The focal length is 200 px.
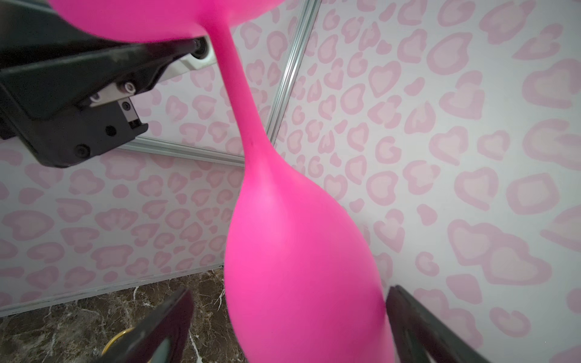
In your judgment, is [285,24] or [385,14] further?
[285,24]

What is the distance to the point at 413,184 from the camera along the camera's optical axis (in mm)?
408

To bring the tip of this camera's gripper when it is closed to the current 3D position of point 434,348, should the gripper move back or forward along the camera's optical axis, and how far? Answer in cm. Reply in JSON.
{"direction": "back", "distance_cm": 3.2}

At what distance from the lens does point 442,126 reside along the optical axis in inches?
15.04

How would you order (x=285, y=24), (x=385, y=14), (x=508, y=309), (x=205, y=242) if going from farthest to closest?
(x=205, y=242) → (x=285, y=24) → (x=385, y=14) → (x=508, y=309)

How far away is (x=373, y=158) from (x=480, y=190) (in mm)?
192

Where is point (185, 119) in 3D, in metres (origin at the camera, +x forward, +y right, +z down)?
(0.547, -0.280, -0.160)

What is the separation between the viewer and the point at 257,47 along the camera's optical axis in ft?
1.915

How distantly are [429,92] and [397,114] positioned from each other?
0.209 ft

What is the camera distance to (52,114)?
9.6 cm

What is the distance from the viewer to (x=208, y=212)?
71.0 centimetres

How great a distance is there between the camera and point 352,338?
77 mm

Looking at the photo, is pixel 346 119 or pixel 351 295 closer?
pixel 351 295

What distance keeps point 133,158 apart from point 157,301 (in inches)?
14.75

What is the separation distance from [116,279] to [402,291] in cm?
80.8

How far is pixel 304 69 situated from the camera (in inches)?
25.06

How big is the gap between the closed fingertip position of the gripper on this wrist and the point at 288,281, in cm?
2.7

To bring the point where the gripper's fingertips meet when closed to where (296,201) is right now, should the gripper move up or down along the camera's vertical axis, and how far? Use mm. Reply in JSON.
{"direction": "up", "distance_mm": 44}

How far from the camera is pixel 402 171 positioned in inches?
16.69

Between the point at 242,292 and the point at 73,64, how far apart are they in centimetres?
11.2

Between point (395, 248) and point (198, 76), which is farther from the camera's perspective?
point (198, 76)

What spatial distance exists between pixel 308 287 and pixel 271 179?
39 mm

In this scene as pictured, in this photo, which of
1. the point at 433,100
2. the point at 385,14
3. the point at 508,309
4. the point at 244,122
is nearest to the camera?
the point at 244,122

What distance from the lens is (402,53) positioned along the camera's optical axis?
44.0 cm

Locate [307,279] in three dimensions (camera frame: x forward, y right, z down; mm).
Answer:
(74, 7, 33)

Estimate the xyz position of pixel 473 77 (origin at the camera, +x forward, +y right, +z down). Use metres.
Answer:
(0.354, 0.323, -0.172)

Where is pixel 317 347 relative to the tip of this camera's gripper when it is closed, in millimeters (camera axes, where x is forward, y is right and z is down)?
(-20, 12, 6)
